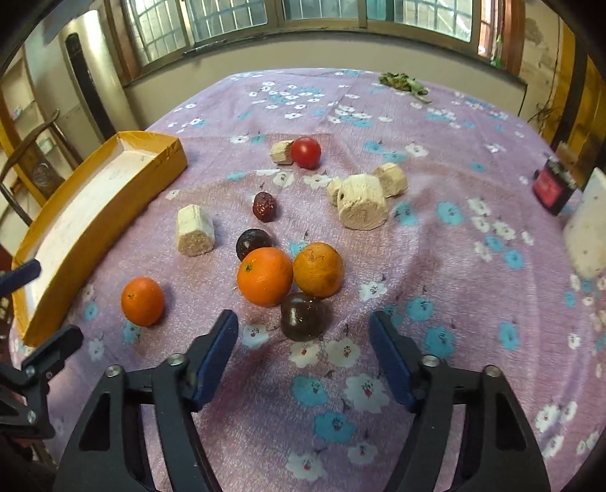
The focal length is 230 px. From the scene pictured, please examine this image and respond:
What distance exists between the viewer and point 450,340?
0.117m

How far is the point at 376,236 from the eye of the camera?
0.162m

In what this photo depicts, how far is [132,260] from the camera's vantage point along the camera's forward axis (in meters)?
0.176

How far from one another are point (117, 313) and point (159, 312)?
5.8 cm

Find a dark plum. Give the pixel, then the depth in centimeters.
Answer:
(305, 316), 11.8 centimeters

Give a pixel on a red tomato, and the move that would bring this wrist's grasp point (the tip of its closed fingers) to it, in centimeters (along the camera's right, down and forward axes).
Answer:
[306,152], offset (0.4, -12.7, 6.9)

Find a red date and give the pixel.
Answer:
(263, 206)

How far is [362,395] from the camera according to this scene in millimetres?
108

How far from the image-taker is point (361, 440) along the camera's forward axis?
0.092 meters

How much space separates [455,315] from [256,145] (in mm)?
264

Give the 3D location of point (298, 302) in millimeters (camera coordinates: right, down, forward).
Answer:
(-1, 26, 122)

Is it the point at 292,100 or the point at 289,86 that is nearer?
the point at 292,100

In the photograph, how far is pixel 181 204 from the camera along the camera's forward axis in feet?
0.676

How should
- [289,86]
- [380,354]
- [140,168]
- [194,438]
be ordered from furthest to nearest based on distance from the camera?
1. [289,86]
2. [140,168]
3. [380,354]
4. [194,438]

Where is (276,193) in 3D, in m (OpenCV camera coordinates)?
(-0.021, -0.051, 0.195)

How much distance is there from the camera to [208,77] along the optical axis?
1.073 meters

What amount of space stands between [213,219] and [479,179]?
0.917ft

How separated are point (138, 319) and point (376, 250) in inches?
6.73

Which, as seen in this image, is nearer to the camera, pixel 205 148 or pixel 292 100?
pixel 205 148

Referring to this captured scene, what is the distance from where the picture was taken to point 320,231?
0.559 ft
